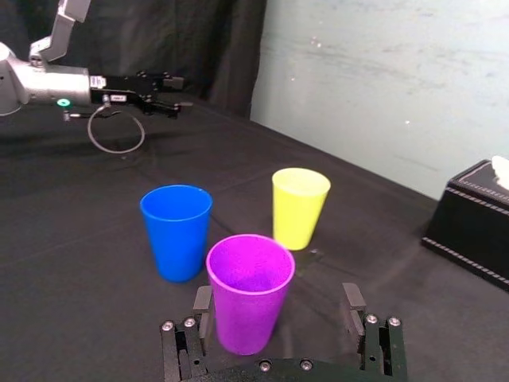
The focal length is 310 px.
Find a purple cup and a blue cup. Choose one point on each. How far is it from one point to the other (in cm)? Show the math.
Purple cup: pixel (250, 268), depth ≈ 26.6 cm
Blue cup: pixel (176, 211), depth ≈ 32.5 cm
Difference in the image plane ≈ 9.0 cm
Depth difference = 32.5 − 26.6 = 5.9 cm
Total distance = √(difference in the image plane² + depth difference²) = √(9.0² + 5.9²) = 10.8 cm
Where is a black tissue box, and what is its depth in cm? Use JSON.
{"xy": [467, 232], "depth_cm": 35.4}
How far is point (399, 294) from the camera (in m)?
0.32
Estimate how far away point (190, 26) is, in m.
0.87
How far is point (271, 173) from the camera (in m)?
0.54
